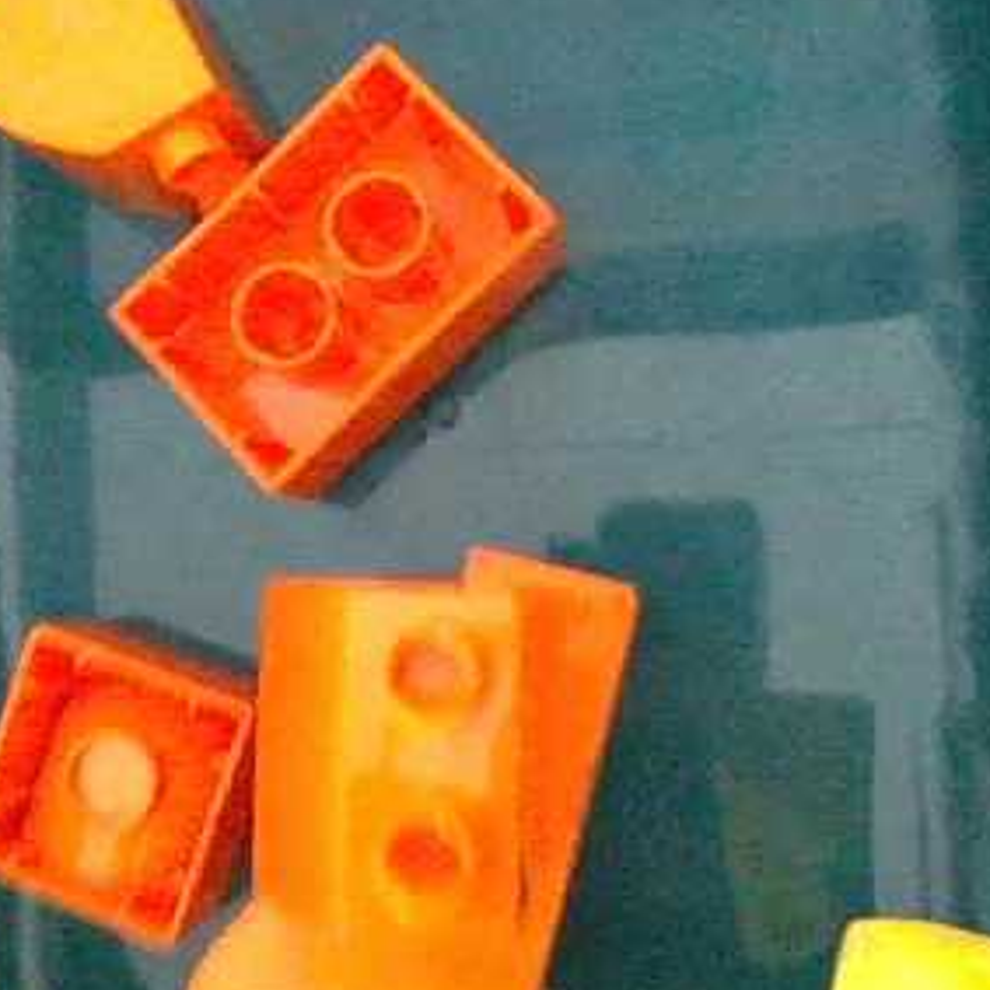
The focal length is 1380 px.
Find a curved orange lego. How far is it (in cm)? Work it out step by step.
Position in the image: (75, 47)
Opposite edges: (22, 139), (196, 29)
Apparent size = √((196 − 22)² + (139 − 29)²) = 206 px
Real size ≈ 2.5 cm
Distance from the camera = focal length × real size ÷ apparent size = 1380 × 2.5 ÷ 206 = 16.7 cm
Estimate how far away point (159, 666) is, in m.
0.174
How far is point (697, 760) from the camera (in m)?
0.177
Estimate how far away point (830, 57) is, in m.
0.181
